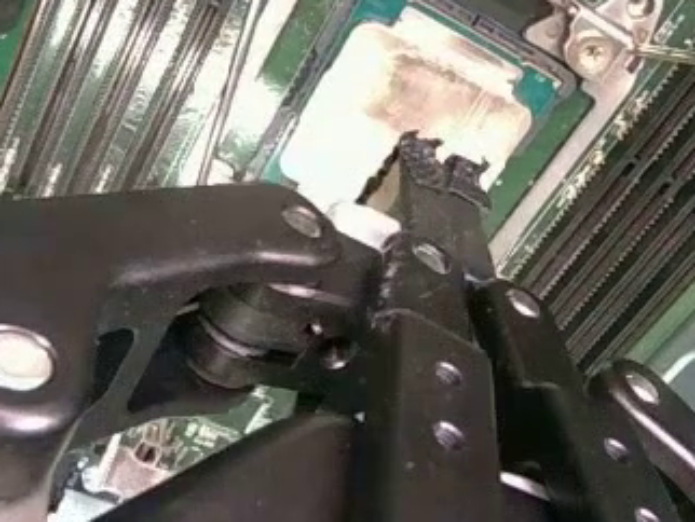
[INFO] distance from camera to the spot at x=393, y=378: 0.086 metres.
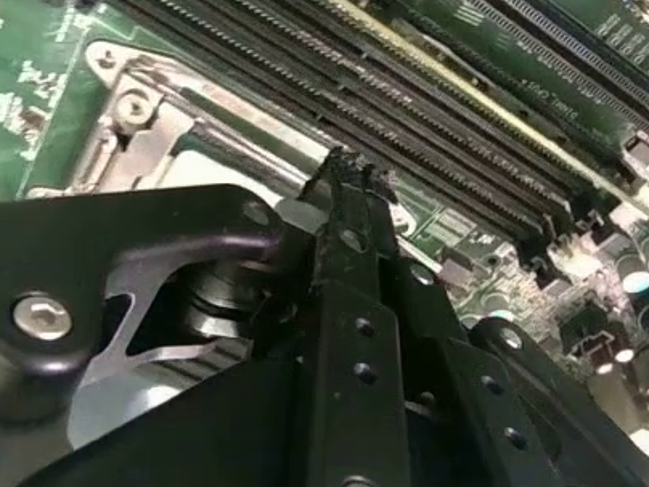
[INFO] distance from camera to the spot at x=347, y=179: 0.148 metres.
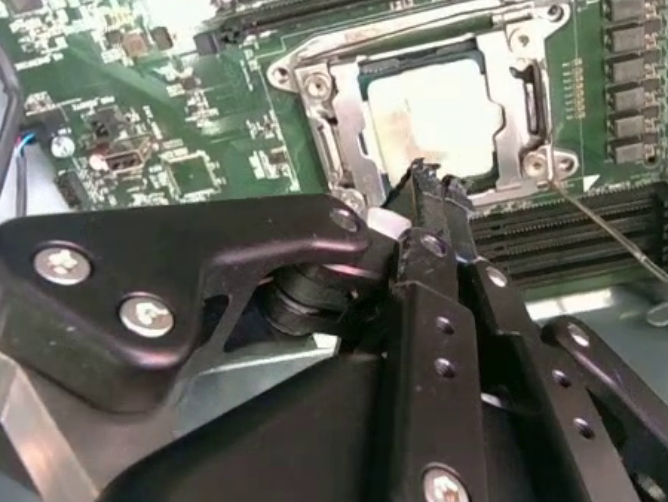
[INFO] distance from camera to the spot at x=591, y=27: 0.186 metres.
